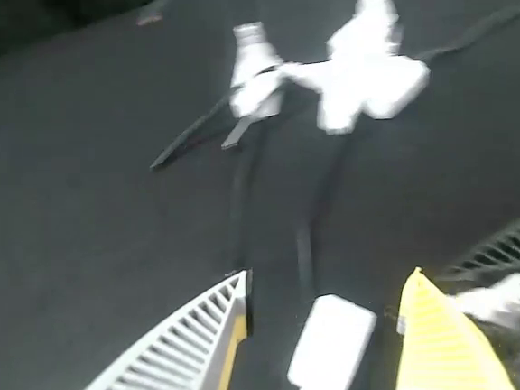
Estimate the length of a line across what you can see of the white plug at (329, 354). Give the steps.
Physical size: about 3.4 cm
Endpoints: (298, 342), (358, 367)
Size in the image = sqrt((358 - 298)^2 + (367 - 342)^2) = 65 px
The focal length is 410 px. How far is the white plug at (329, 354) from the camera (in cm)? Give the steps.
Depth = focal length * physical size / size in the image = 410 * 3.4 / 65 = 21.4 cm
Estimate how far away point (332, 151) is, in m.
0.289
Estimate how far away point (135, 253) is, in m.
0.266
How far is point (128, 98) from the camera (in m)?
0.327
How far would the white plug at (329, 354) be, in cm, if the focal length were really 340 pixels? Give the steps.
Depth = focal length * physical size / size in the image = 340 * 3.4 / 65 = 17.8 cm
